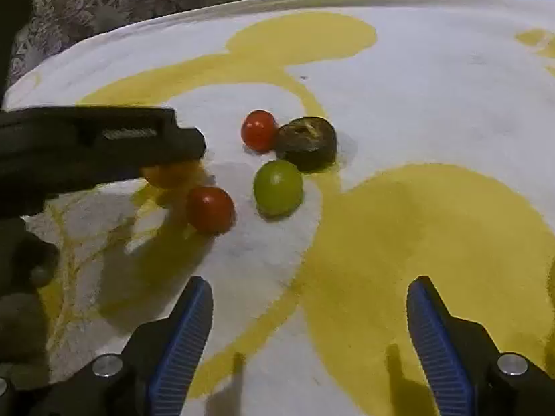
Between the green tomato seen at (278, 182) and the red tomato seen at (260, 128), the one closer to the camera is the green tomato.
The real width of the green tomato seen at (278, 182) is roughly 1.1 in.
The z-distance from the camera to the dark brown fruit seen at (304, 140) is 9.7 in.
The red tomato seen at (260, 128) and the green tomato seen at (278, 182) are 2.2 in apart.
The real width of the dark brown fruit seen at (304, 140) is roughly 1.5 in.
